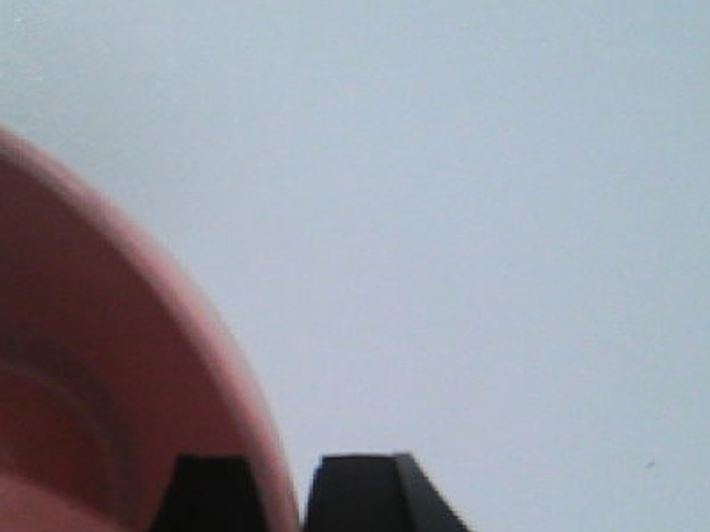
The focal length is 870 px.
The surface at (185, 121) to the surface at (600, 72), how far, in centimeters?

22.1

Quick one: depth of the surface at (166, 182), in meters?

0.383

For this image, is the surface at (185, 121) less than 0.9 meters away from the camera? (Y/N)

Y.

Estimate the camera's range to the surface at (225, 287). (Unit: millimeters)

383

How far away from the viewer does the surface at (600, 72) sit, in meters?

0.472

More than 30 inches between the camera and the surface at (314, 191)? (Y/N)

N.

